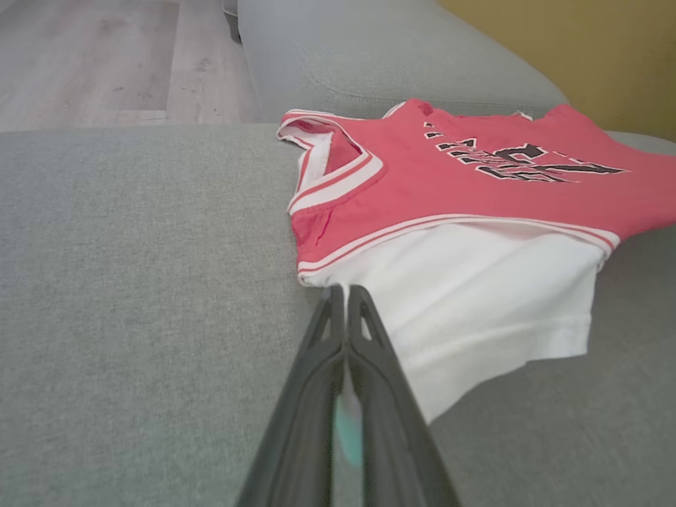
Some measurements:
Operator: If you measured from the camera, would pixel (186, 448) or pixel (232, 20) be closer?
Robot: Pixel (186, 448)
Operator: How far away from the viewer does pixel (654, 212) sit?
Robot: About 18.0 centimeters
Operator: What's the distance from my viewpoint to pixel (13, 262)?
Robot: About 18.6 centimeters
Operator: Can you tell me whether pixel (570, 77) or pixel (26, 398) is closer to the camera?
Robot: Pixel (26, 398)
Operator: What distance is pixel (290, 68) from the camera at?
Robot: About 61.1 centimeters
